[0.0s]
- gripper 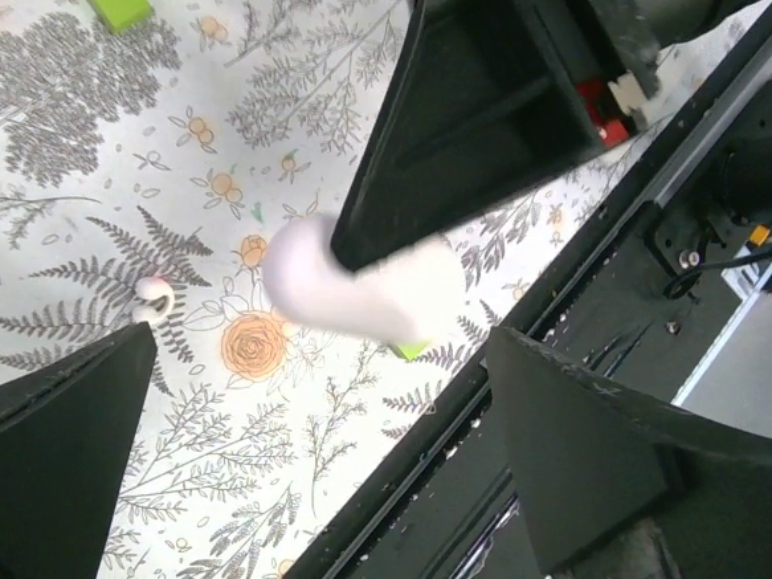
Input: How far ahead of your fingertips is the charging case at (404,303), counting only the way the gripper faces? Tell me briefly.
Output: The charging case at (404,303): 0.9 inches.
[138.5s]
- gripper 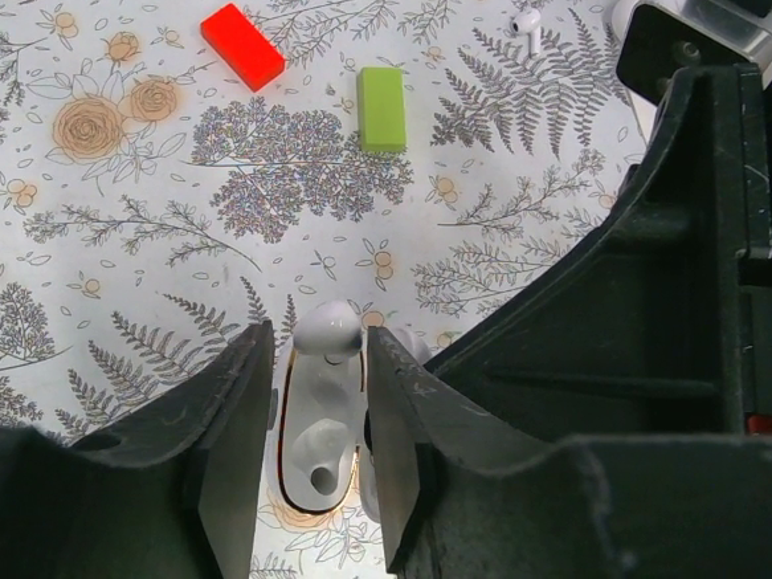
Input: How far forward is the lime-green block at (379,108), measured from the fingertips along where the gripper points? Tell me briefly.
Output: Around 8.2 inches to go.
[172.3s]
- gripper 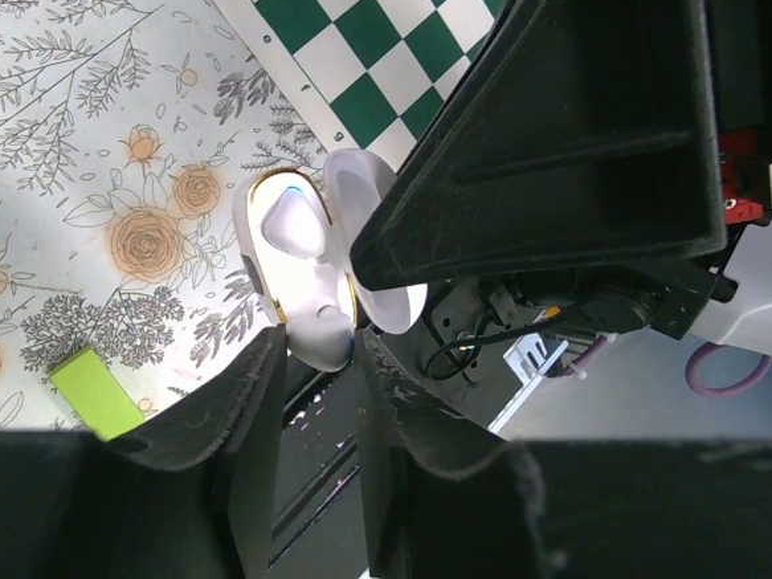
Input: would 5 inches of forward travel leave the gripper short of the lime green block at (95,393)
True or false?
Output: False.
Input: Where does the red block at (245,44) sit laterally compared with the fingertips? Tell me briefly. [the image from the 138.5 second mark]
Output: Around 1.8 inches to the left.
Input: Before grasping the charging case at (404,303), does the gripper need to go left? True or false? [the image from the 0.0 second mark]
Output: False.
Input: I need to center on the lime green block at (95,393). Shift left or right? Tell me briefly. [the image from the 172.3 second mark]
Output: I'd say left.
